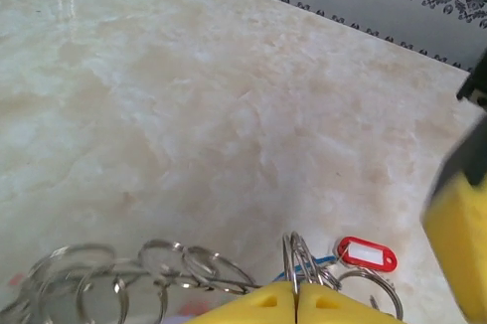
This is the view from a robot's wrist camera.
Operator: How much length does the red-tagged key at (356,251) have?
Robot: about 4.9 centimeters
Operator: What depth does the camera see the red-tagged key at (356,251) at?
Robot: about 29.9 centimeters
